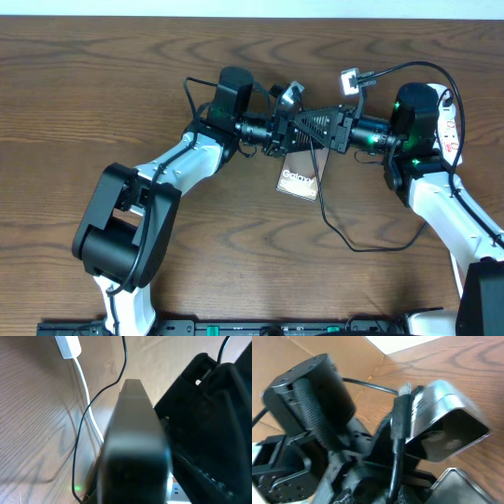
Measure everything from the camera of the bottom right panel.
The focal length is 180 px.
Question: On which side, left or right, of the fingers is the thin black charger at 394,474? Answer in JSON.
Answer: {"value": "right"}

